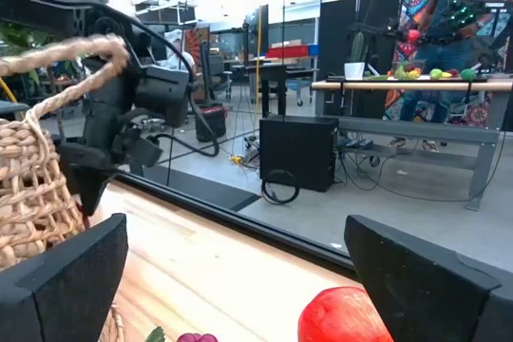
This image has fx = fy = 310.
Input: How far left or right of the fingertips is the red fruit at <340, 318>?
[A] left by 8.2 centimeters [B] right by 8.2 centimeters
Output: B
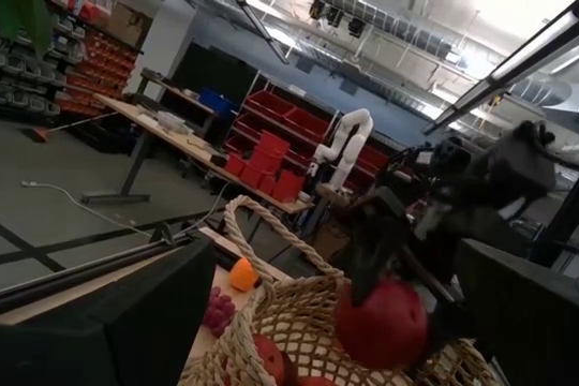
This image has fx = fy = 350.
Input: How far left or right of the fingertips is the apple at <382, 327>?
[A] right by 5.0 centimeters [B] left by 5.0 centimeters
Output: A
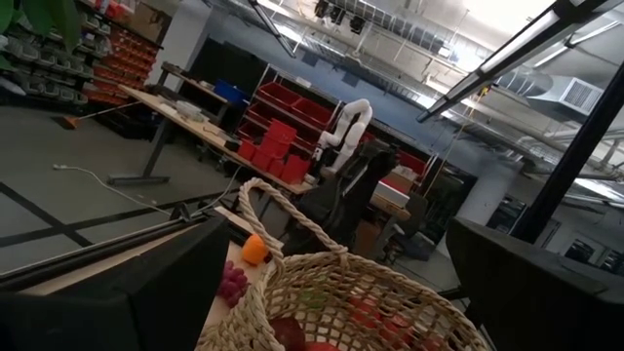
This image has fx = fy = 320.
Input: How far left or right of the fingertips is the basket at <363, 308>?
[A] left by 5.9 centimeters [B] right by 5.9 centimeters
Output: B
